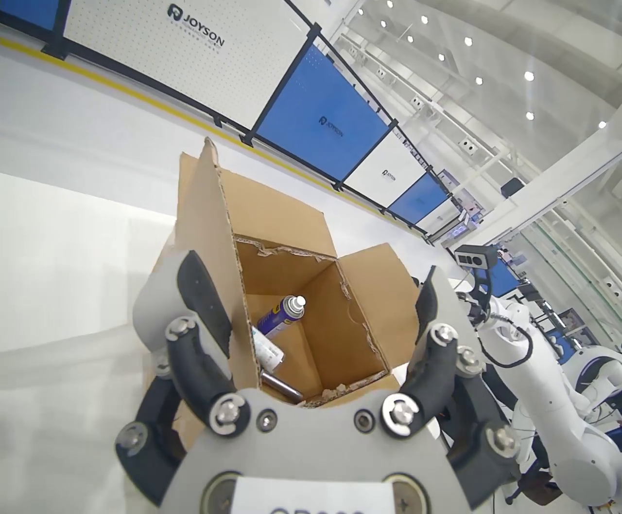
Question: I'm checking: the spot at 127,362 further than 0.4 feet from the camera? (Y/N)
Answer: Y

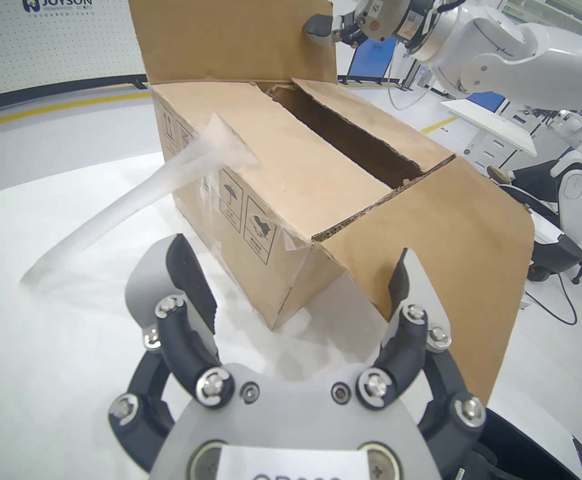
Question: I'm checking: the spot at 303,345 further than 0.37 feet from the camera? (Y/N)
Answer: Y

